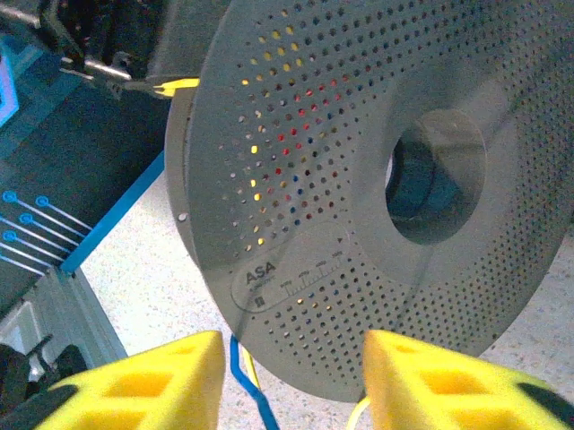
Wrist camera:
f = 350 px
(1) From the wrist cam's point of view, where is the grey perforated spool located at column 359, row 152 relative to the gripper's aim, horizontally and vertically? Use cm. Answer in a sentence.
Solution: In its own frame, the gripper should go toward the grey perforated spool located at column 359, row 152 by 2.2 cm right and 4.0 cm up.
(2) Ignoring left-right and up-down, how far ahead of the fingers along the tool axis is the grey perforated spool located at column 359, row 152? Use cm. Answer in a sentence.
Solution: Along the tool axis, the grey perforated spool located at column 359, row 152 sits beyond the tool tip by 4.9 cm.
